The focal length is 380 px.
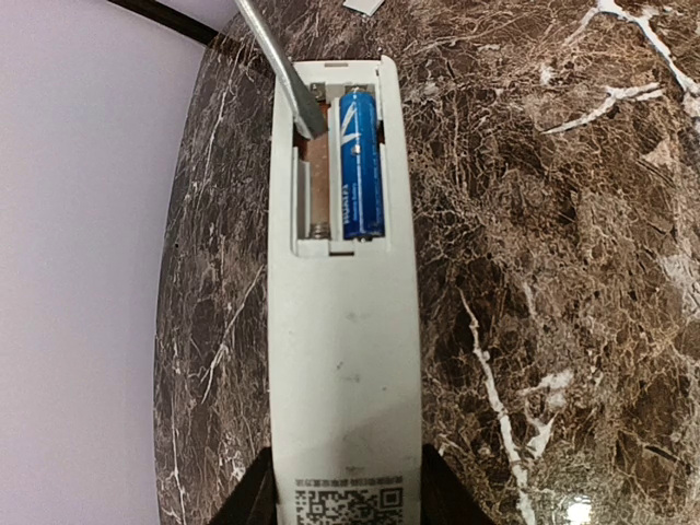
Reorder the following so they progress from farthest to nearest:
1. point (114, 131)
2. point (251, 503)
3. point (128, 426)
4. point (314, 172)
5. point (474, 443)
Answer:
point (114, 131), point (128, 426), point (474, 443), point (314, 172), point (251, 503)

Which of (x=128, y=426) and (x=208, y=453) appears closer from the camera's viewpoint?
(x=208, y=453)

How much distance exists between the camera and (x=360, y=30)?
29.5 centimetres

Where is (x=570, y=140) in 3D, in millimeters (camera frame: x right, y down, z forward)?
(117, -63, 159)

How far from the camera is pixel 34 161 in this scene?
418 millimetres

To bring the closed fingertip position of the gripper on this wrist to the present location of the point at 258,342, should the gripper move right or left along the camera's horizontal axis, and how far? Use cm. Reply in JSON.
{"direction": "left", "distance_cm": 7.2}

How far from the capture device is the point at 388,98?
0.097 meters

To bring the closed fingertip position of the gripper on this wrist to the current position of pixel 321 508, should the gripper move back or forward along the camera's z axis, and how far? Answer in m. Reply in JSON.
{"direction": "back", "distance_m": 0.018}

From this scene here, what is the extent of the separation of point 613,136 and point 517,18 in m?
0.107

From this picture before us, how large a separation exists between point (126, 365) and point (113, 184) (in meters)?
0.283

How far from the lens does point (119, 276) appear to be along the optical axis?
0.500m

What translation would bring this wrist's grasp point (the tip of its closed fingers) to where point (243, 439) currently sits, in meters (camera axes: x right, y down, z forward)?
(-0.089, 0.102, 0.209)

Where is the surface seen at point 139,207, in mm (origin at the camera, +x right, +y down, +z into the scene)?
(-324, -91, 541)

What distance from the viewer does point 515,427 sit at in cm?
15.5

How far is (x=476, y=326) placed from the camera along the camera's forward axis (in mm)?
181

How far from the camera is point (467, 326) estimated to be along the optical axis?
0.605 feet

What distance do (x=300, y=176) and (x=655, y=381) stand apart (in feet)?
0.530

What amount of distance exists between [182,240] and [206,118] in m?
0.192

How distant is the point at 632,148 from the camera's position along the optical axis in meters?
0.135

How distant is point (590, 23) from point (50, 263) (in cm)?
63.5

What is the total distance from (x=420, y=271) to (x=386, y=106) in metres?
0.129

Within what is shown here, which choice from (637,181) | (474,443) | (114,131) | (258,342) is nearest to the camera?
(637,181)

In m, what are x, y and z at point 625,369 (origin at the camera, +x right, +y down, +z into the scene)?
(0.123, 0.045, 0.125)

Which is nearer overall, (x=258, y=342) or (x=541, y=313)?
(x=541, y=313)

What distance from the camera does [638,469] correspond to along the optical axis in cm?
10.9

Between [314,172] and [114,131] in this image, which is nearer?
[314,172]

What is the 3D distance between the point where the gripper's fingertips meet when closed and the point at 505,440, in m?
0.105
